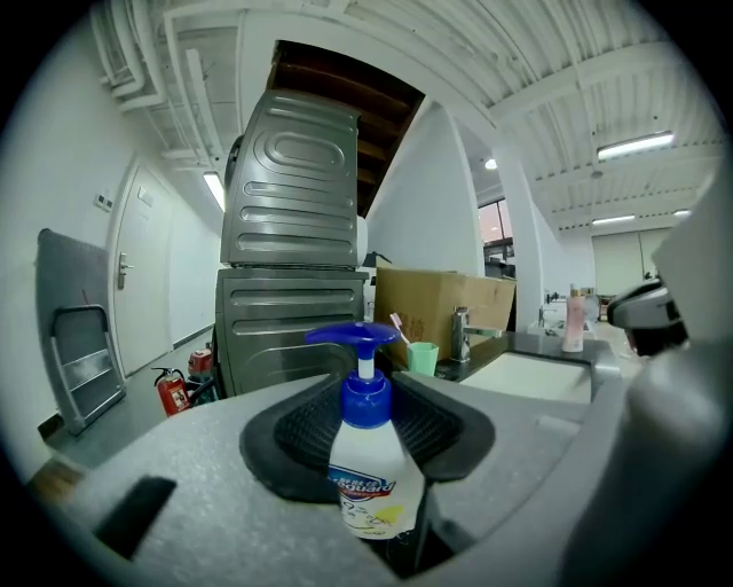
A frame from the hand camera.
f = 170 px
(1) Depth to point x=378, y=440, please. Give it in millimeters. Roughly is fine. Digits only.
Solution: 209
(2) Guess how far point x=491, y=294 is from the lens. Give it in millimeters. Roughly is fine. Digits only.
Solution: 614
(3) What distance is the toothbrush at x=397, y=320 from the camera at, in millimeters? Roughly is fine. Digits only.
Solution: 409
(4) Please verify whether the lens is less than 9000 mm from point x=489, y=210.
Solution: yep
(5) How much more distant than point x=289, y=213 is point x=488, y=185, in millimeters? Roughly is fine. Digits only.
Solution: 2879
(6) Has point x=206, y=296 got more than 6000 mm of space between it and the camera?
Solution: nope
